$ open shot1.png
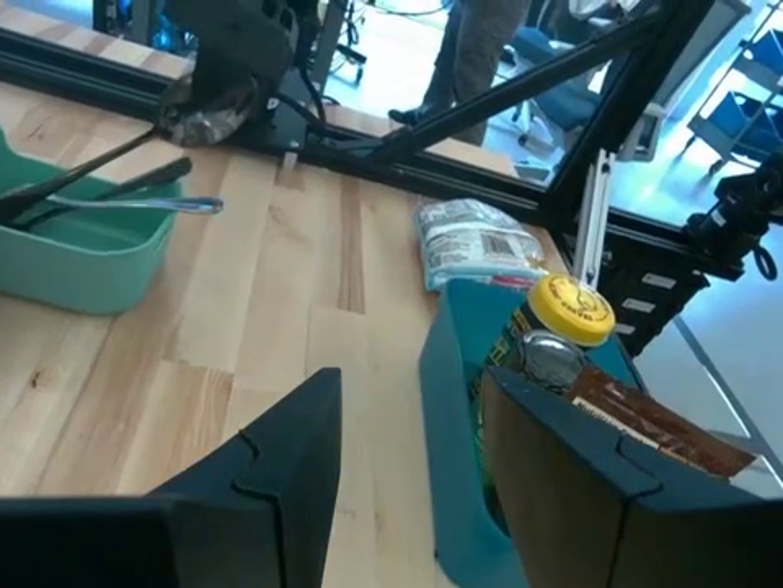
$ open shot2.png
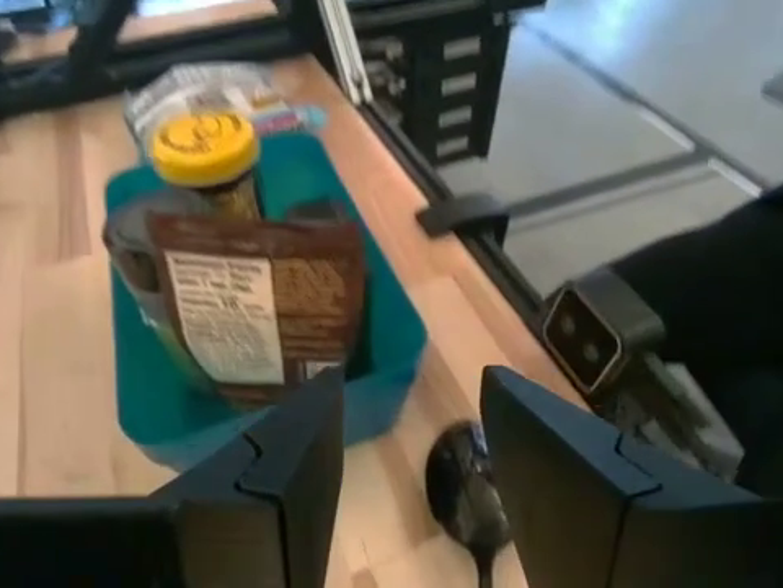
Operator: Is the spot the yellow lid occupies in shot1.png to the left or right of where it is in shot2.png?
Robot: right
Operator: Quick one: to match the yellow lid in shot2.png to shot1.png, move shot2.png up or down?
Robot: down
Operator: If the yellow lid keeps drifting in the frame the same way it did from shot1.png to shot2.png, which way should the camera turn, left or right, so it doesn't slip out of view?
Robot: left
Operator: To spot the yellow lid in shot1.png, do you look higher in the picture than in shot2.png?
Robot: no
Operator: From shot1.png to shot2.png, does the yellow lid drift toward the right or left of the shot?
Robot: left
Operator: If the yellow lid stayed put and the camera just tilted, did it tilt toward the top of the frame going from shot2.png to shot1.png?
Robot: yes
